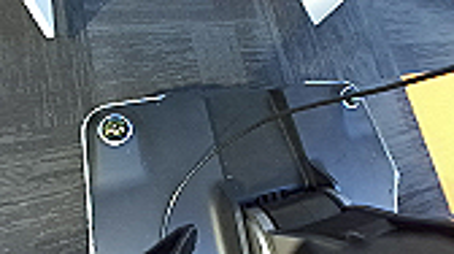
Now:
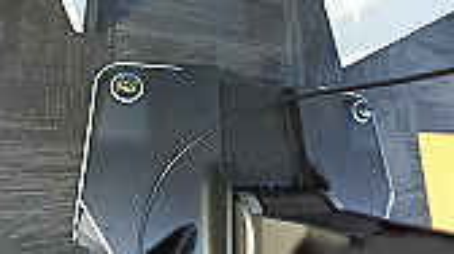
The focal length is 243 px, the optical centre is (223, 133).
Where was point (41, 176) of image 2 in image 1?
[47, 183]
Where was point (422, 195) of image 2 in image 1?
[418, 134]
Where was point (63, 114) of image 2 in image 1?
[54, 121]
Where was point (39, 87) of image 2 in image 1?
[25, 100]
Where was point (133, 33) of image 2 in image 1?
[106, 32]
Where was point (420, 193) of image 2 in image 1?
[415, 132]
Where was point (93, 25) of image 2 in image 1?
[64, 31]
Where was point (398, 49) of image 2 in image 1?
[366, 0]
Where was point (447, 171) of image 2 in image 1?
[436, 105]
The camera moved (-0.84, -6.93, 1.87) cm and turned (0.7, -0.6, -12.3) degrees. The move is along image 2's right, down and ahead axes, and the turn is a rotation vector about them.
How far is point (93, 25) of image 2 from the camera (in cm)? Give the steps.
Match in image 1: (64, 31)
Lens distortion: small
Corrected for the turn = (64, 31) rotated by (-0.7, 0.6, 12.3) degrees = (93, 4)
Disparity in y = 4 - 25 = -21 px
Pixels from centre = 4 - 133 = -129 px
Depth = (focal length * move down - pixels from centre * move ahead) / disparity = (243 * (-6.93) - (-129) * 1.87) / (-21) = (-1683.99 - (-241.23)) / (-21) = -1442.76 / (-21) = 68.7 cm
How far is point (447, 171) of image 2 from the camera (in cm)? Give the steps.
Match in image 1: (436, 105)
Lens distortion: small
Corrected for the turn = (436, 105) rotated by (-0.7, 0.6, 12.3) degrees = (441, 154)
Disparity in y = 154 - 171 = -17 px
Pixels from centre = 154 - 133 = 21 px
Depth = (focal length * move down - pixels from centre * move ahead) / disparity = (243 * (-6.93) - 21 * 1.87) / (-17) = (-1683.99 - 39.27) / (-17) = -1723.26 / (-17) = 101.4 cm
